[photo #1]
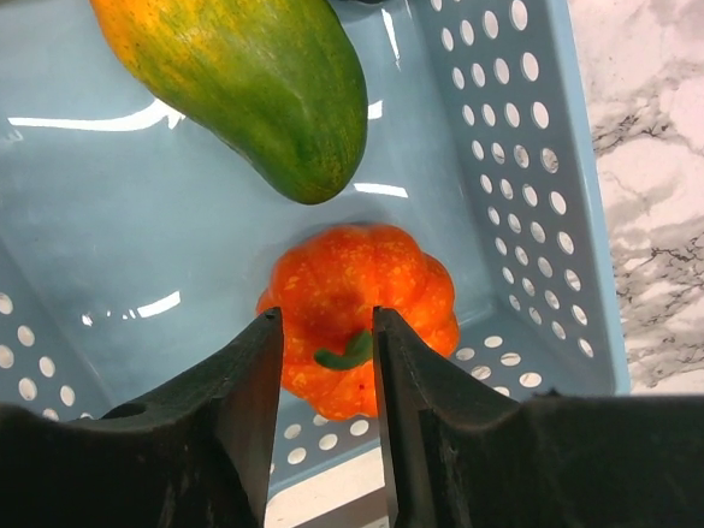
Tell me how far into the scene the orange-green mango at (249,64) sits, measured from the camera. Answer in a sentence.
It's roughly 139 millimeters from the lens.
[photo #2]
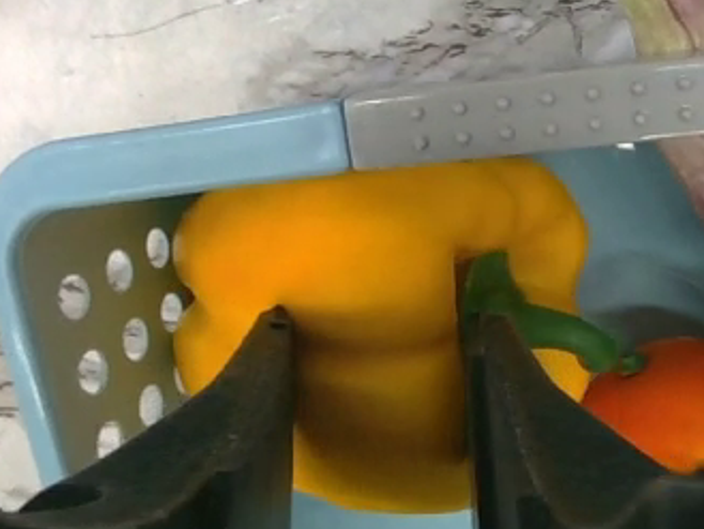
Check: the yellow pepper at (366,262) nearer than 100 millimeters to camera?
no
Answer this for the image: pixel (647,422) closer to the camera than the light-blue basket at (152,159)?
no
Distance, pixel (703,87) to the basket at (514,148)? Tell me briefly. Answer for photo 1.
roughly 142 millimeters
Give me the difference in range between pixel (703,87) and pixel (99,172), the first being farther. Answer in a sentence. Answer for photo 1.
That's about 45 millimeters.
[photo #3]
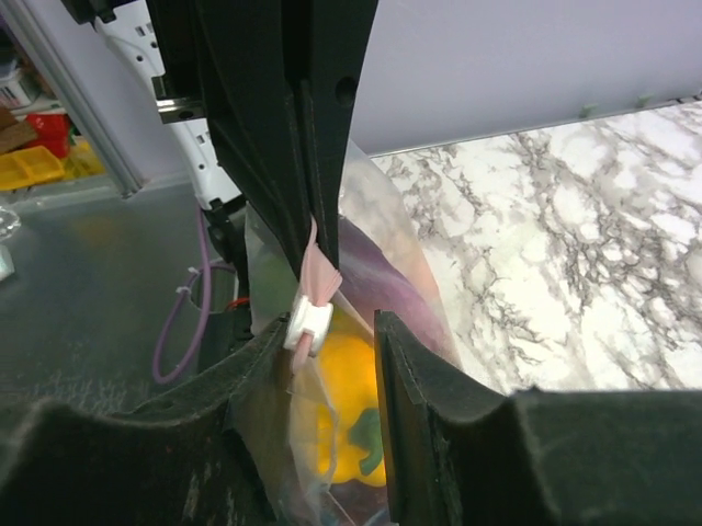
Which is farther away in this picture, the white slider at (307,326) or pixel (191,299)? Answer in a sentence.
Pixel (191,299) is farther.
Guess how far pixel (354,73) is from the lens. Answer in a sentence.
I'd say 135 millimeters.
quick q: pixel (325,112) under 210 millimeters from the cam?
yes
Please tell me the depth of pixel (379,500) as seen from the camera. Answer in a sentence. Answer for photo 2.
I'd say 150 millimeters.
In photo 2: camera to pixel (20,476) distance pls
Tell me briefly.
Around 268 millimeters.
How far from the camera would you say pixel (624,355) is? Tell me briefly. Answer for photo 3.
About 440 millimeters.
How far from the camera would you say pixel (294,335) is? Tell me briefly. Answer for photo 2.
About 144 millimeters.
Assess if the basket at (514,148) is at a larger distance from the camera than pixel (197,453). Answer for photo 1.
yes
